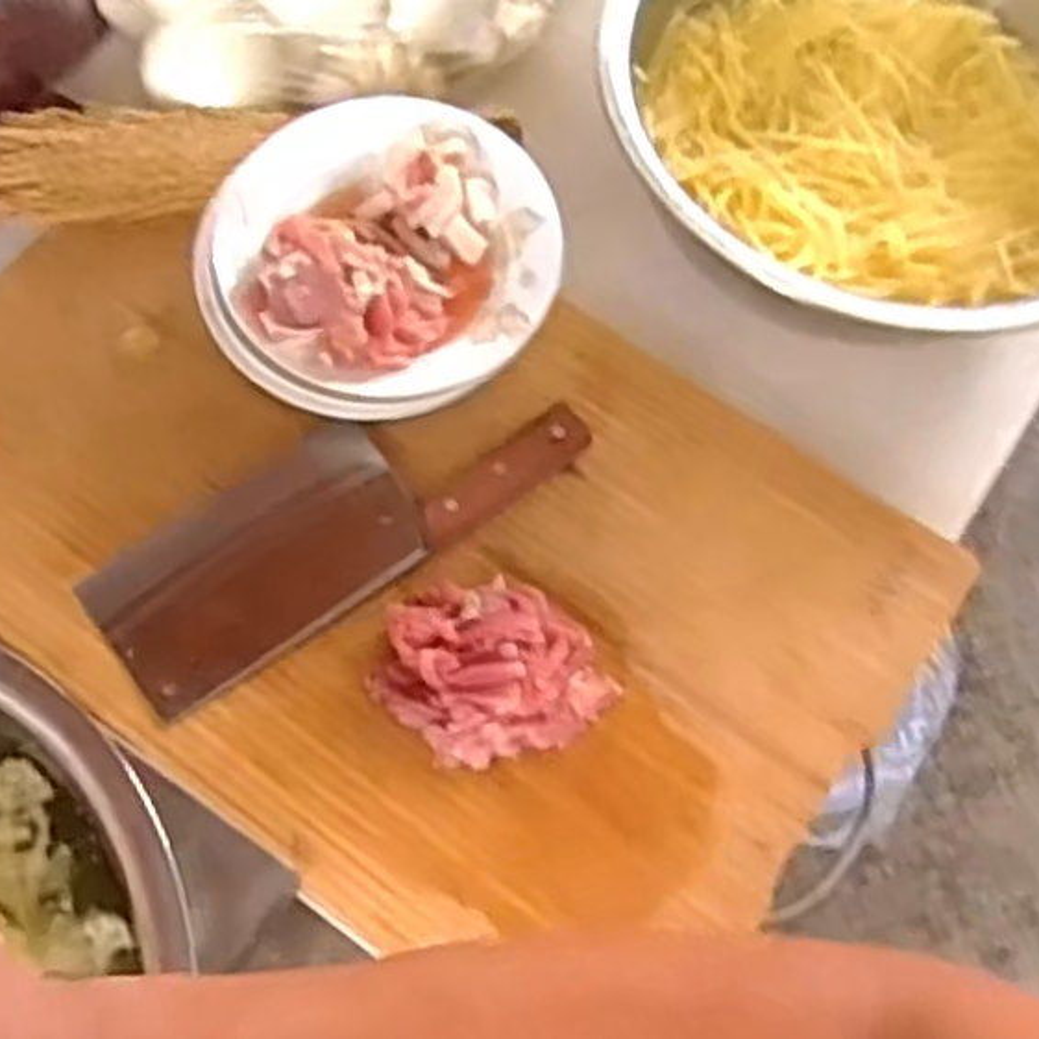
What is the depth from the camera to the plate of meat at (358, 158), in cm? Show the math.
Opposite edges: (191, 258), (563, 258)
Physical size parallel to the image plane ≈ 22.0 cm
Size in the image = 563 - 191 = 372 px
Focal length ≈ 1250 px
Depth = focal length × physical size / size in the image = 1250 × 22.0 / 372 = 73.9 cm
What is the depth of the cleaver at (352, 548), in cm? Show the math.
Opposite edges: (129, 676), (565, 404)
Physical size parallel to the image plane ≈ 29.5 cm
Size in the image = √((565 - 129)² + (676 - 404)²) = 514 px
Depth = focal length × physical size / size in the image = 1250 × 29.5 / 514 = 71.7 cm
